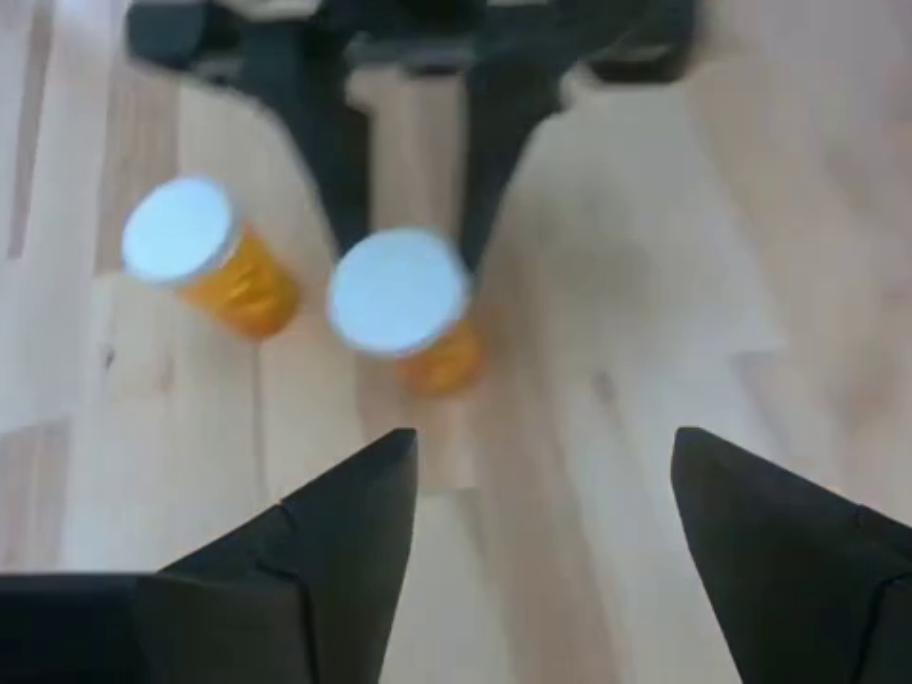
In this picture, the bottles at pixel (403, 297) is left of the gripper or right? It's left for the bottles at pixel (403, 297).
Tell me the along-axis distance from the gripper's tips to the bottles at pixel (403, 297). 4.0 inches ahead.
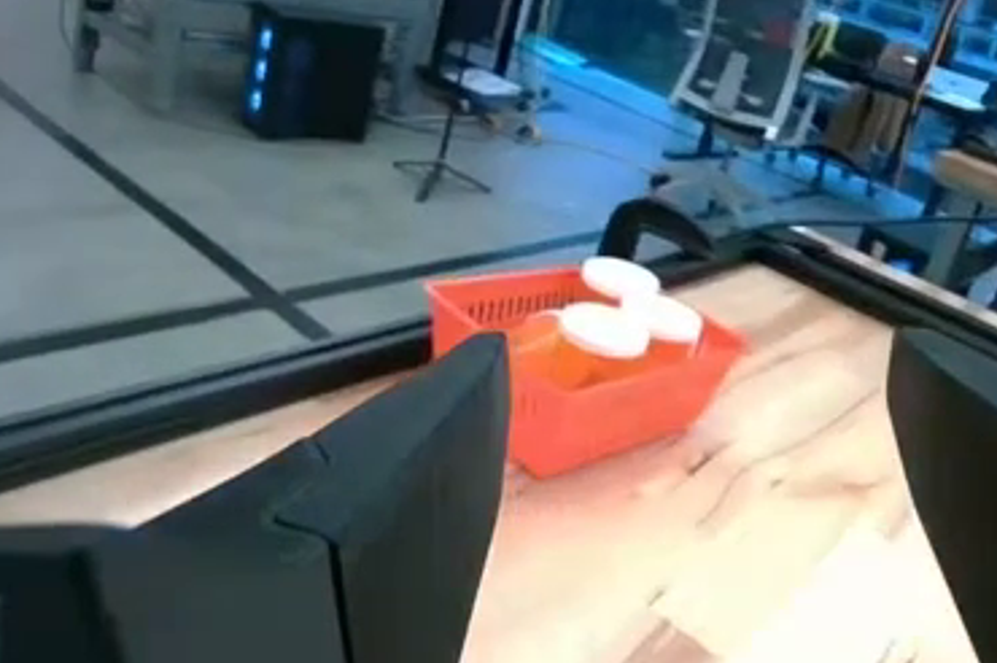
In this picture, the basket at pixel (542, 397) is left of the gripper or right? It's left for the basket at pixel (542, 397).
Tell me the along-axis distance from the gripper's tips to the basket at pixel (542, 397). 9.6 inches ahead.
